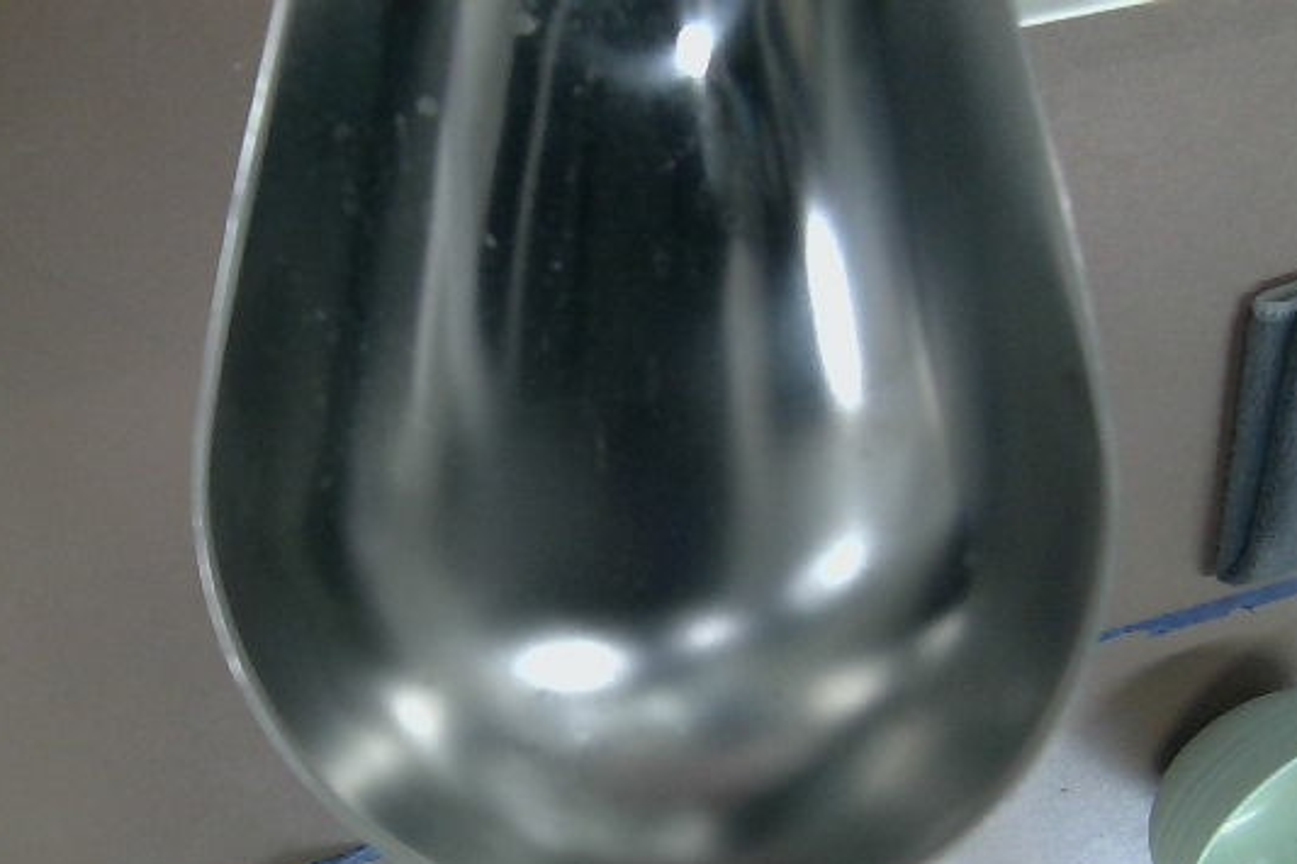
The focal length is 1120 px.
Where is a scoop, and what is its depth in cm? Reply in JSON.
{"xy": [655, 473], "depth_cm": 15.2}
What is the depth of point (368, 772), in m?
0.135
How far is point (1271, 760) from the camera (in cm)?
44.2
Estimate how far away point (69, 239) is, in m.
0.290
